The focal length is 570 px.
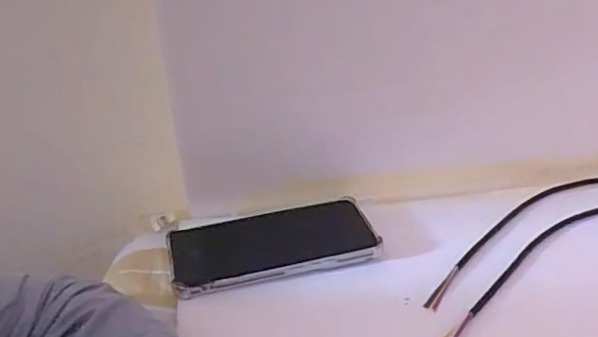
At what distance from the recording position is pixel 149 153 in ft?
1.82

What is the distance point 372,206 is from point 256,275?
0.14m

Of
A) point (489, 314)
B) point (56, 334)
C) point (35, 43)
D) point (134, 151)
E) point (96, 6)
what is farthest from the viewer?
point (134, 151)

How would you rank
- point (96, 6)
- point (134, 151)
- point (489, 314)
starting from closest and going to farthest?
1. point (489, 314)
2. point (96, 6)
3. point (134, 151)

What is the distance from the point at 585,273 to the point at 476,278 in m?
0.09

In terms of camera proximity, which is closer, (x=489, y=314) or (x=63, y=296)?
(x=63, y=296)

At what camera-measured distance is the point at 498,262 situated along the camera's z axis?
0.44 m

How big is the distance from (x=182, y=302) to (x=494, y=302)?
22.5cm

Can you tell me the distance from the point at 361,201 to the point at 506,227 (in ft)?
0.41

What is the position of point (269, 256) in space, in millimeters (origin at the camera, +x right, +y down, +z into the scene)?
(-23, 67, 433)

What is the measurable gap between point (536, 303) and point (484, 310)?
38 mm

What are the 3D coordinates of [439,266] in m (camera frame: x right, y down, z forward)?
(0.109, 0.076, 0.439)

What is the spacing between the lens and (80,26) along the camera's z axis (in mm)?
466

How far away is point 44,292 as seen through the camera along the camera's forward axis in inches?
13.77

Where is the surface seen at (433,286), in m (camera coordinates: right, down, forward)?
(0.100, 0.088, 0.421)

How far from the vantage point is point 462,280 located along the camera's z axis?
423 millimetres

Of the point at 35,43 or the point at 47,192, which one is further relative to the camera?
the point at 47,192

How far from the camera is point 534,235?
1.534 feet

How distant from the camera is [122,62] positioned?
479 millimetres

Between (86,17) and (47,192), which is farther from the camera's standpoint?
(47,192)

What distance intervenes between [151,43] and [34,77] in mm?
151

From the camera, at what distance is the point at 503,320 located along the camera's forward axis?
0.40 meters

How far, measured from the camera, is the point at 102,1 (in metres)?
0.44
